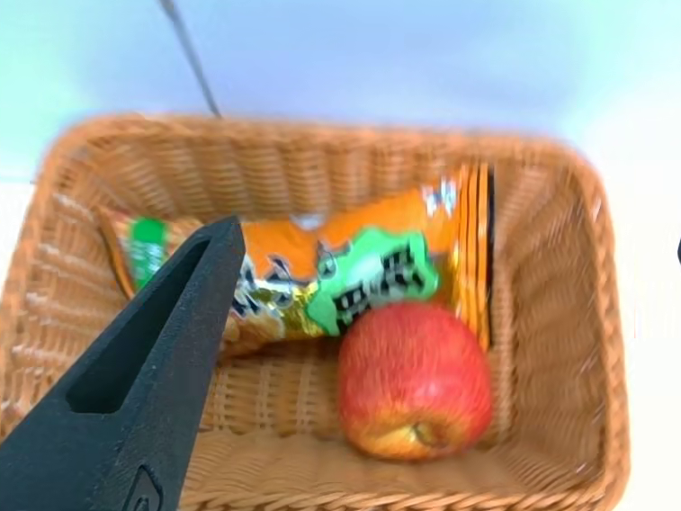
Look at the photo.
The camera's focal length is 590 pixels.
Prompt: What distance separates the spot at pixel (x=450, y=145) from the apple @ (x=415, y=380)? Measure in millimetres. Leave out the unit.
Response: 127

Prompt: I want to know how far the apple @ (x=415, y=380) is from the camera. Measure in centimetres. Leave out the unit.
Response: 27.2

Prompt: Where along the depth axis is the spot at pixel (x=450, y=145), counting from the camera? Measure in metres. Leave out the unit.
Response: 0.311

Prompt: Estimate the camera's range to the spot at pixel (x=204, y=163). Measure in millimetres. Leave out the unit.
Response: 339

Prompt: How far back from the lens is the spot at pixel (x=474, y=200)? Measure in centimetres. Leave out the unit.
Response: 31.0

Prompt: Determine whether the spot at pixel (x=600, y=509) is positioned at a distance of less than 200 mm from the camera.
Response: No

